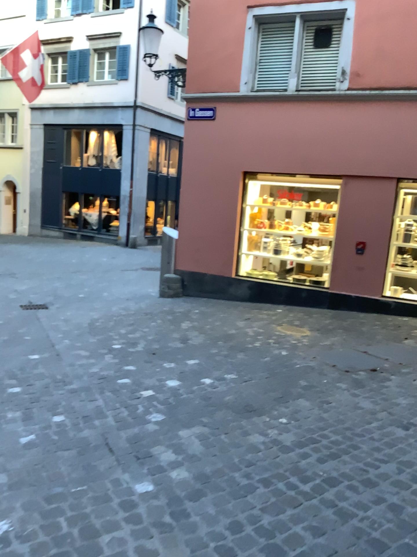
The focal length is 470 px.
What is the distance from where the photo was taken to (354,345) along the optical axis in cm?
487

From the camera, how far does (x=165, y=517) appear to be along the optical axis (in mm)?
2062

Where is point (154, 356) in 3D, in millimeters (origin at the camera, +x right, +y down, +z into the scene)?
(-528, 833, 4602)

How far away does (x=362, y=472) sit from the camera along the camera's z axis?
251 centimetres

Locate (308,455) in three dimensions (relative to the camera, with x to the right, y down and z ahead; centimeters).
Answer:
(58, 105, 269)

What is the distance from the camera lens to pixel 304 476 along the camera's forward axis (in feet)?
8.02

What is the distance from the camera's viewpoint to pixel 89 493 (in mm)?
2221

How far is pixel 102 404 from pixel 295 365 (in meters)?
1.84

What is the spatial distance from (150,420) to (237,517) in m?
1.19

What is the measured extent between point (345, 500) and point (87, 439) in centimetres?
150

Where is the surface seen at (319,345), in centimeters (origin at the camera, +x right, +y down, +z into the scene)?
(117, 77, 491)

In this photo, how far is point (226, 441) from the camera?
2842mm

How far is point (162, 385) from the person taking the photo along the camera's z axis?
149 inches

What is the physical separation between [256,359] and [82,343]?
6.13ft

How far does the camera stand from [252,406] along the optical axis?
340 centimetres

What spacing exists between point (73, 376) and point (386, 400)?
99.2 inches

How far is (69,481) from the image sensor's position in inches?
91.7
